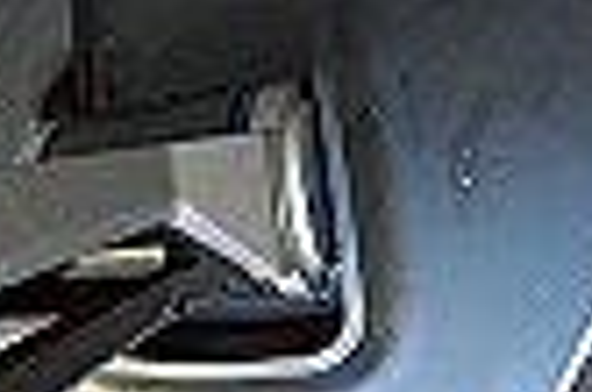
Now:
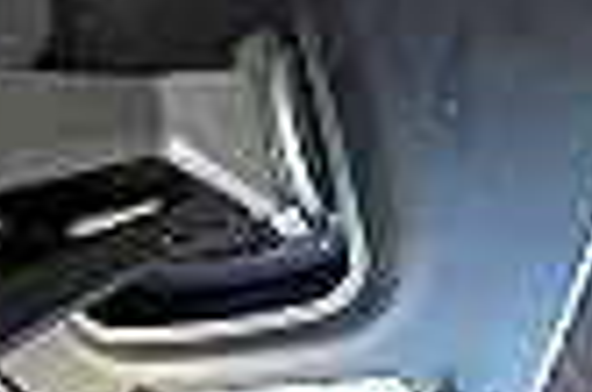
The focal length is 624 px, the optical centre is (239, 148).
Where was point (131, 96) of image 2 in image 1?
[140, 167]
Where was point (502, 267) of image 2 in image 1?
[498, 342]
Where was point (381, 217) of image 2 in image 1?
[381, 276]
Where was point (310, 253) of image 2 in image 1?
[310, 302]
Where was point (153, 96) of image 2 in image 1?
[163, 163]
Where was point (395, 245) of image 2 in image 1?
[393, 307]
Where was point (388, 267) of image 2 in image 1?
[384, 328]
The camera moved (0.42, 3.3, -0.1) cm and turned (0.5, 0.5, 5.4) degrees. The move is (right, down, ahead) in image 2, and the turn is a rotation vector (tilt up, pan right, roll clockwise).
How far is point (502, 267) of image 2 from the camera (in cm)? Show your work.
Same point in image 1: (498, 342)
Lens distortion: small
Without the rotation = (498, 342) rotated by (-0.5, -0.5, -5.4) degrees = (510, 322)
Disparity in y = 322 - 267 = 55 px
Pixels from centre = 322 - 148 = 174 px
Depth = (focal length · move down - pixels from centre · move ahead) / disparity = (624 · 3.3 - 174 · (-0.1)) / 55 = (2059.2 - (-17.4)) / 55 = 2076.6 / 55 = 37.8 cm
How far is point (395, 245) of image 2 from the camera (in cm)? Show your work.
Same point in image 1: (393, 307)
Lens distortion: small
Without the rotation = (393, 307) rotated by (-0.5, -0.5, -5.4) degrees = (402, 297)
Disparity in y = 297 - 245 = 52 px
Pixels from centre = 297 - 148 = 149 px
Depth = (focal length · move down - pixels from centre · move ahead) / disparity = (624 · 3.3 - 149 · (-0.1)) / 52 = (2059.2 - (-14.9)) / 52 = 2074.1 / 52 = 39.9 cm
